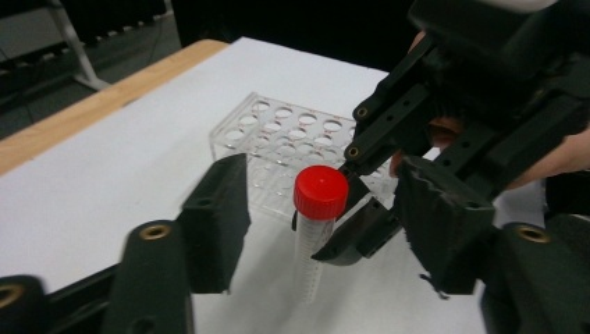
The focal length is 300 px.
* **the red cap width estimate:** 0.020 m
